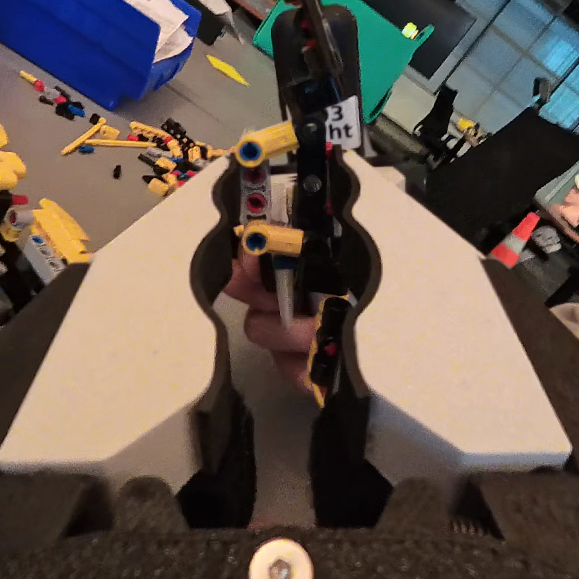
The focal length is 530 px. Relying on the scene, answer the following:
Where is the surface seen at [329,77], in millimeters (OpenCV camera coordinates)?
(10, -53, 123)

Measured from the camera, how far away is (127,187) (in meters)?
0.42

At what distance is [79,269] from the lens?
3.67 inches

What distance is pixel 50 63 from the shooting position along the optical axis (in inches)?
18.74

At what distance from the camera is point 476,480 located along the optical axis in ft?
0.22

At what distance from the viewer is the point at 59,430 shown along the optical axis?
70 millimetres

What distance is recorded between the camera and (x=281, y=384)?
352mm

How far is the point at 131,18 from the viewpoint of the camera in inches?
17.40

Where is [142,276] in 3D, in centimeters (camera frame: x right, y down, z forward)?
(-2.5, -0.3, 9.2)

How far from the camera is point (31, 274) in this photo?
0.786ft

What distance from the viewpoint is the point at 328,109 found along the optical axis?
5.14 inches
